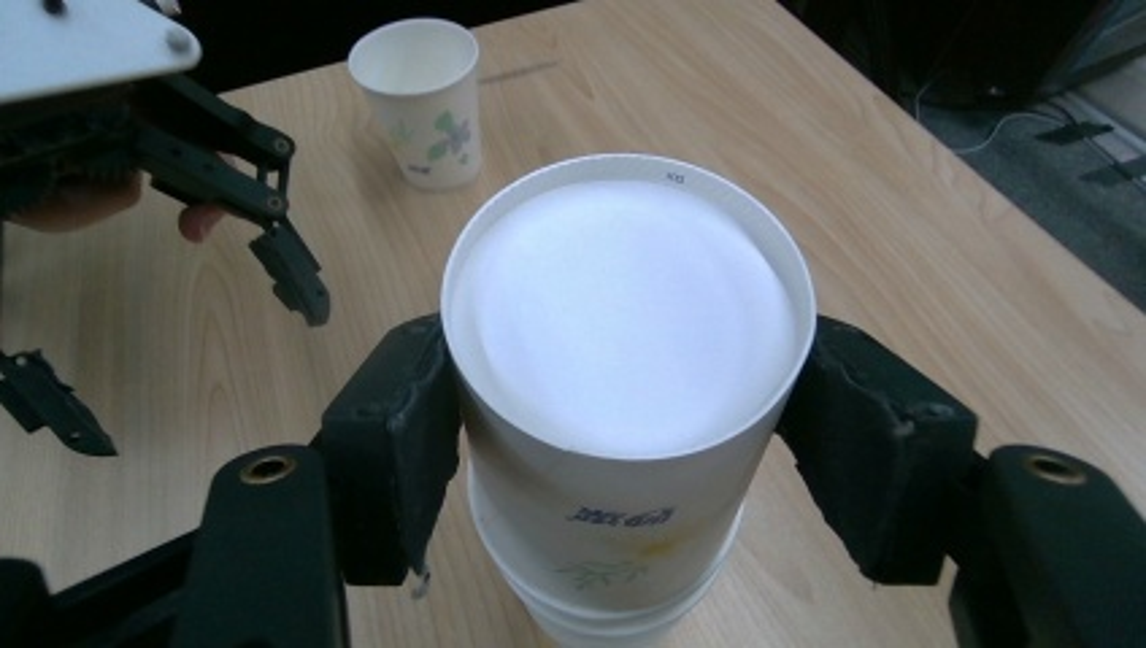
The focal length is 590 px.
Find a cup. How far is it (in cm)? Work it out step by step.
Location: (412, 60)
Opposite edges: (372, 105), (478, 102)
Size in pixels = √((478 − 372)² + (105 − 102)²) = 106 px
Actual size ≈ 5.8 cm
Depth = focal length × actual size / size in pixels = 590 × 5.8 / 106 = 32.3 cm
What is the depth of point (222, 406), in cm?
30.1
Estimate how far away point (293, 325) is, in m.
0.327
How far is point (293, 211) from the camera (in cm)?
37.4
